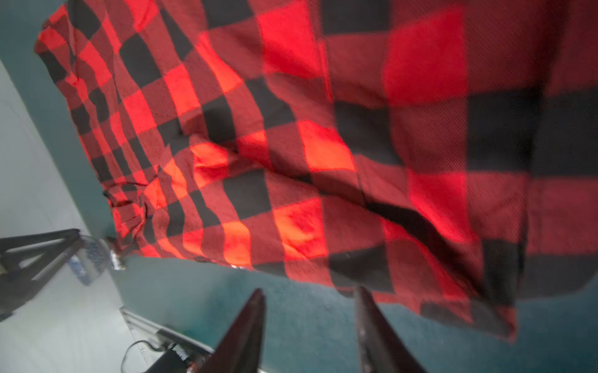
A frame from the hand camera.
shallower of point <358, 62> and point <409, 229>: Point <358, 62>
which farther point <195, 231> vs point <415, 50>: Point <195, 231>
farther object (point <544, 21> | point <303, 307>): Point <303, 307>
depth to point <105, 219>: 46.1 centimetres
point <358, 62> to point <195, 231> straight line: 22.3 centimetres
